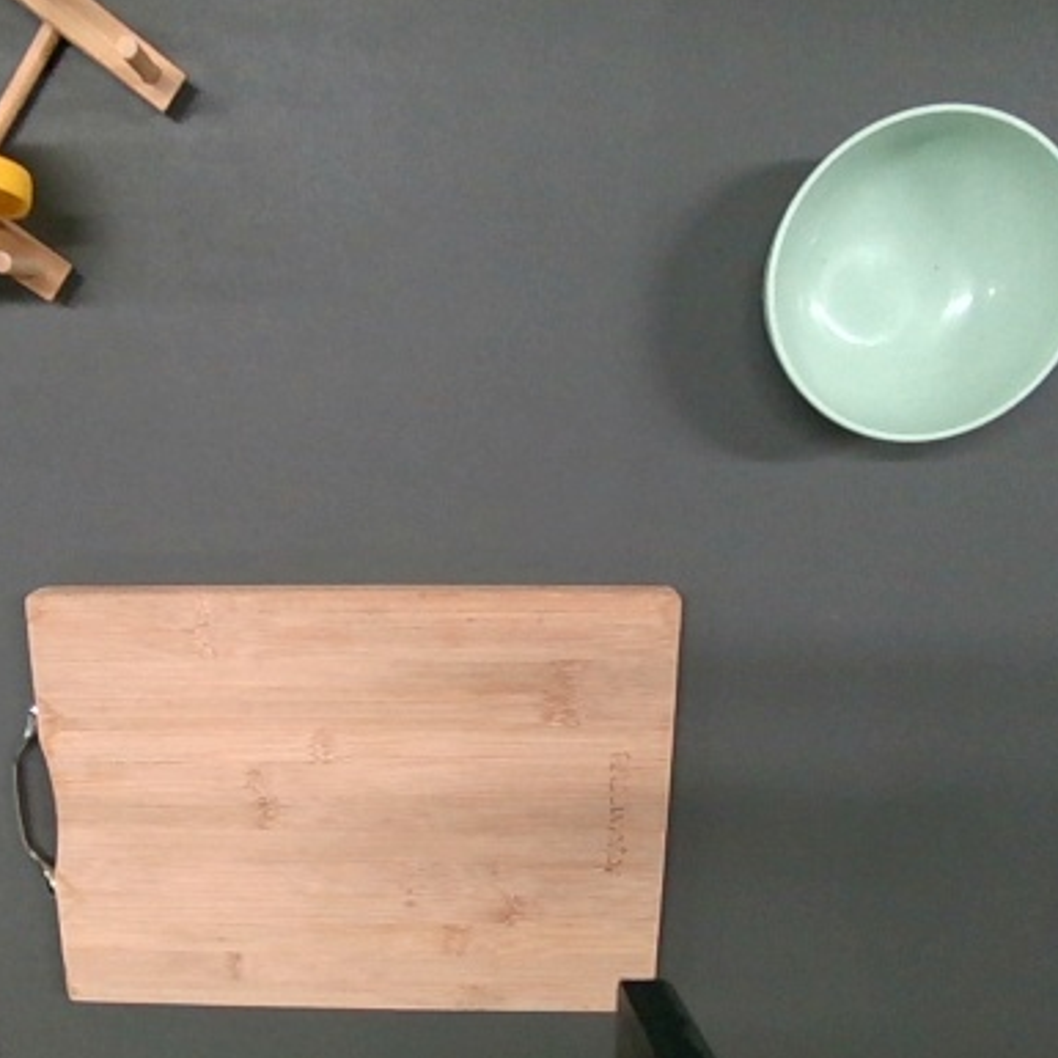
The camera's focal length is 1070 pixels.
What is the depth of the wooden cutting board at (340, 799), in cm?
56.7
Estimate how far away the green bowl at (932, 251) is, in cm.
46.7
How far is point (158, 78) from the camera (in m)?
0.47
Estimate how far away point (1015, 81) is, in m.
0.47
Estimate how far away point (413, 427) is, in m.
0.52
